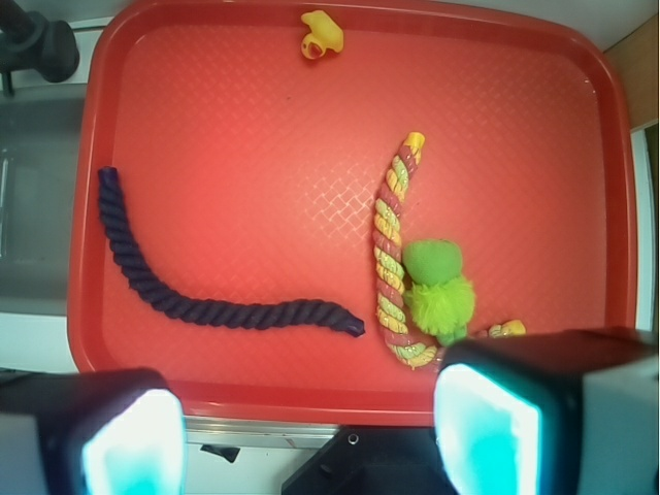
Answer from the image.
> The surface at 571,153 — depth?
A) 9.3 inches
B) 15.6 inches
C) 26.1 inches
A
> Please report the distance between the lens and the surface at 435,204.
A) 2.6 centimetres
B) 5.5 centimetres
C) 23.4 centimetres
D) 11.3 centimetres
C
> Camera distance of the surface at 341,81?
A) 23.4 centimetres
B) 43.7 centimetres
A
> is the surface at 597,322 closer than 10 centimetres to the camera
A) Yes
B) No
B
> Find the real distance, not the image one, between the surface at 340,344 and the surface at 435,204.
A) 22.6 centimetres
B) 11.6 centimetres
B
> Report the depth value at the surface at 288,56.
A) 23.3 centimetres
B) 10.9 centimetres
A
